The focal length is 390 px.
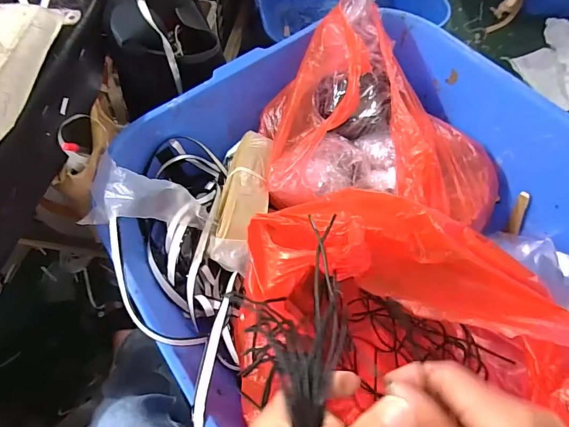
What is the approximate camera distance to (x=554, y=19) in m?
1.54

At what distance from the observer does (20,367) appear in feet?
2.80

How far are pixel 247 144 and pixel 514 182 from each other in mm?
357

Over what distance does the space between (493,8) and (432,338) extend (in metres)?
1.51

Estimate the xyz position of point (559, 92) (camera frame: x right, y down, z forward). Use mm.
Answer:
(889, -393, 1373)

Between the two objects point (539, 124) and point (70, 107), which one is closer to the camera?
point (70, 107)

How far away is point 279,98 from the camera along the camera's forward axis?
54.6 centimetres

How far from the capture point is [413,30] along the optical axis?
1.893 ft

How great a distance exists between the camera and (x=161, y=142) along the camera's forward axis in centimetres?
48.3

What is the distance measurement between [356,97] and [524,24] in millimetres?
1339

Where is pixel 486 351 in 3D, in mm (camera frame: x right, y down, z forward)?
(244, 169, 503)

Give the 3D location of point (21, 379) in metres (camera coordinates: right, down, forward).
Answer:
(-0.597, 0.377, 0.842)

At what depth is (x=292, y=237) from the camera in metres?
0.41

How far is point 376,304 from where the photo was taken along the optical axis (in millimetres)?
538

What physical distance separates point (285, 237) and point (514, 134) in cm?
34.4

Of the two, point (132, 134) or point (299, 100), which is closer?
point (132, 134)

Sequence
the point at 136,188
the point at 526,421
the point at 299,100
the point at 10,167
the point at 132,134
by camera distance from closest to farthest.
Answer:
the point at 526,421, the point at 10,167, the point at 136,188, the point at 132,134, the point at 299,100

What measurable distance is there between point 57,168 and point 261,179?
8.96 inches

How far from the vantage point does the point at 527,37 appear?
4.786ft

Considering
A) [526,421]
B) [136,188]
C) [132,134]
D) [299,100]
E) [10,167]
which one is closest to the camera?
[526,421]

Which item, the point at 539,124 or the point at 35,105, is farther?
the point at 539,124

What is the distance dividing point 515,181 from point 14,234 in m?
0.59

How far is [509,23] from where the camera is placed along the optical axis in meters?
1.48
